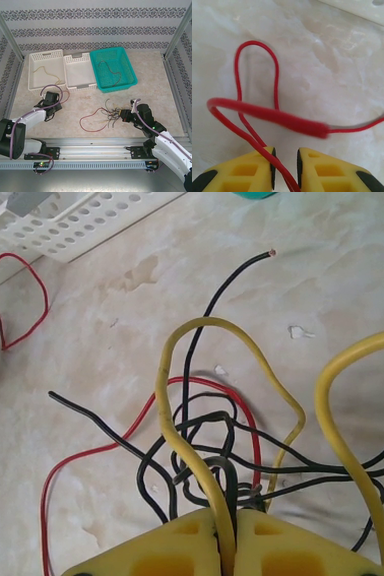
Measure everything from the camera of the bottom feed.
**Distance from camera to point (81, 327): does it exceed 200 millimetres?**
yep

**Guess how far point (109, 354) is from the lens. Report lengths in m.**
0.32 metres

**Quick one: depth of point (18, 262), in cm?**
48 centimetres

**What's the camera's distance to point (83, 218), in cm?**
34 centimetres

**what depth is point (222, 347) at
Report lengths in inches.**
9 inches

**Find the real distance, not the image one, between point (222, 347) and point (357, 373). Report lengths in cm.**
8 centimetres

